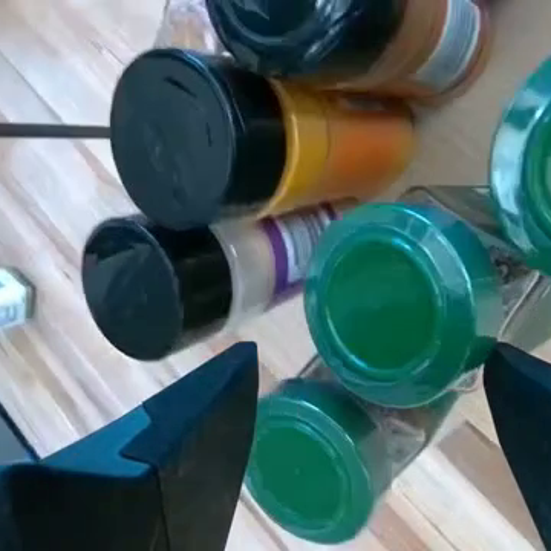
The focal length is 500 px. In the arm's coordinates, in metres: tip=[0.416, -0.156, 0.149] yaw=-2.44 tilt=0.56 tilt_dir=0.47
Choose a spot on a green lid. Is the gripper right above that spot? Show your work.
Green lid: pixel (398, 306)
Where the gripper would land: (376, 360)
Offset right in the picture ≈ 0.007 m
Offset up in the picture ≈ 0.015 m
Picture right, in the arm's axes = (cos(yaw), sin(yaw)) = (cos(-2.44), sin(-2.44)) = (-0.764, -0.645)
Picture up, in the arm's axes = (-sin(yaw), cos(yaw)) = (0.645, -0.764)
Move = offset right × picture right + offset up × picture up = 0.007 × (-0.764, -0.645) + 0.015 × (0.645, -0.764) = (0.004, -0.016) m
Goal = tip + move = (0.416, -0.156) + (0.004, -0.016) = (0.420, -0.172) m
Distance to move = √(0.004² + (-0.016)²) = 0.016 m
Lined up (within 0.02 m)? 0.016 < 0.02, so yes
